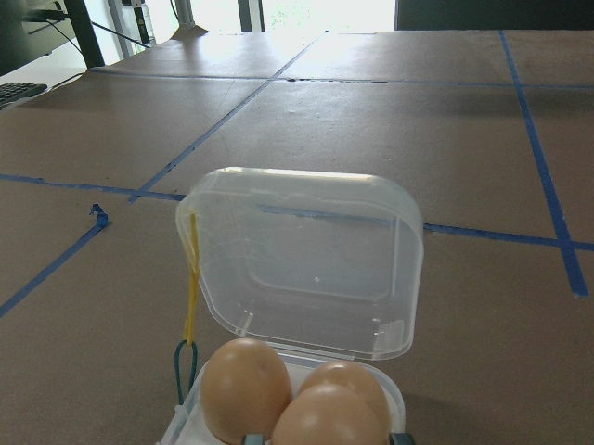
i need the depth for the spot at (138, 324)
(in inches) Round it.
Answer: 12 inches
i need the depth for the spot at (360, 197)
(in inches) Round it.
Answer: 7 inches
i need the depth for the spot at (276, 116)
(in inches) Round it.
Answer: 24 inches
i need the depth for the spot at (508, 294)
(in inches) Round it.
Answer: 12 inches
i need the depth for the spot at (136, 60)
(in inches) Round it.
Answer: 38 inches
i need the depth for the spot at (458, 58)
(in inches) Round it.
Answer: 31 inches
